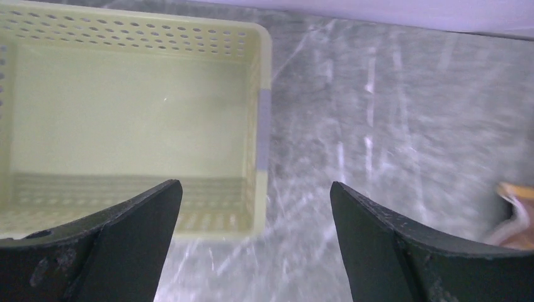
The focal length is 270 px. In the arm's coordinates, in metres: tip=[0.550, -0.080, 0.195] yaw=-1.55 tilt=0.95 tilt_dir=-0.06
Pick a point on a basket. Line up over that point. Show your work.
Basket: at (136, 88)
Spot straight below the gripper: (242, 175)
Gap right in the picture ≈ -0.129 m
Gap up in the picture ≈ 0.103 m
Picture right, in the arm's axes = (cos(yaw), sin(yaw)) = (cos(-1.55), sin(-1.55)) = (0.021, -1.000)
Picture up, in the arm's axes = (-sin(yaw), cos(yaw)) = (1.000, 0.021)
Move = gap right × picture right + gap up × picture up = -0.129 × (0.021, -1.000) + 0.103 × (1.000, 0.021) = (0.100, 0.131) m
Target = tip + move = (0.550, -0.080) + (0.100, 0.131) = (0.650, 0.051) m
Distance to move = √(0.100² + 0.131²) = 0.165 m
Already lined up (within 0.02 m)? 0.165 ≥ 0.02, so no
